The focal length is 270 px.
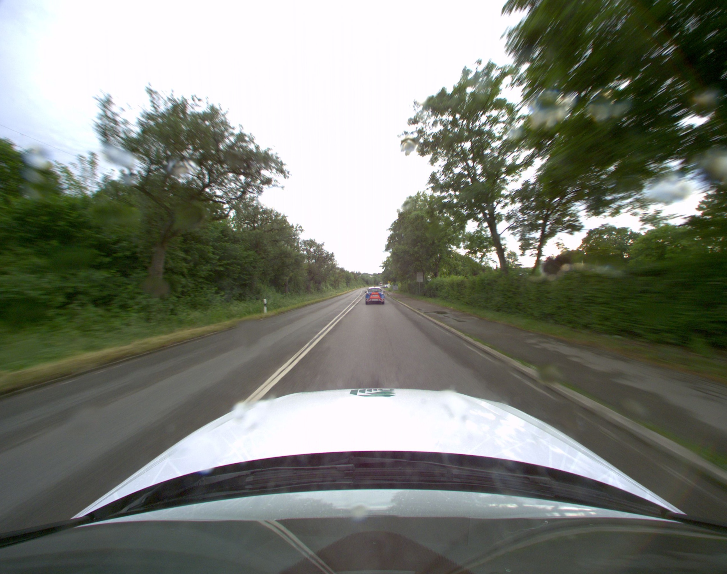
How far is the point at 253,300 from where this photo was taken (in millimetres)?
20999

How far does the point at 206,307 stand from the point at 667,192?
849 inches

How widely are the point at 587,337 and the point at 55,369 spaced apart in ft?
37.2

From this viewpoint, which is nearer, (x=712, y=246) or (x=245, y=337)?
(x=712, y=246)

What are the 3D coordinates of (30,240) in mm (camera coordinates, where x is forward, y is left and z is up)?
(10612, 13195, 1715)

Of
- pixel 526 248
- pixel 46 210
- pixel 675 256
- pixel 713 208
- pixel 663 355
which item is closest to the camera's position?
pixel 663 355

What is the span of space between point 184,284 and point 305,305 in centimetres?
995

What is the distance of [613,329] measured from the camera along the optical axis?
7251 millimetres

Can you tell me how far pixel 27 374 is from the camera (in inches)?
188

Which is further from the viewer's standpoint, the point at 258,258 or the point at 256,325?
the point at 258,258

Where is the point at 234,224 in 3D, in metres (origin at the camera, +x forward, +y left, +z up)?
(24.32, 12.01, 5.41)

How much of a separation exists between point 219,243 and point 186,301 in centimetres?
497

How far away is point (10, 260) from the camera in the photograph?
31.2 ft

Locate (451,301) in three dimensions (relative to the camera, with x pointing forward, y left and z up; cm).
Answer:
(1933, -592, -117)

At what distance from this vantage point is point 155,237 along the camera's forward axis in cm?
1309

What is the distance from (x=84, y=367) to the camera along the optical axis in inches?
222

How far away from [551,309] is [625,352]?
4586 millimetres

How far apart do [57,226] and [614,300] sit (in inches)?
750

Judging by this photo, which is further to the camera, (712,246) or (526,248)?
(526,248)

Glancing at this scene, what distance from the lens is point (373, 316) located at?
43.0 ft

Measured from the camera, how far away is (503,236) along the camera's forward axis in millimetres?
16160

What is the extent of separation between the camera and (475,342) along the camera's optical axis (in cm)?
701

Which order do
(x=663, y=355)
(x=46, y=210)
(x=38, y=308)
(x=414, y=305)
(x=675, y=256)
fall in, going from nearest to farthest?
(x=663, y=355) → (x=675, y=256) → (x=38, y=308) → (x=46, y=210) → (x=414, y=305)
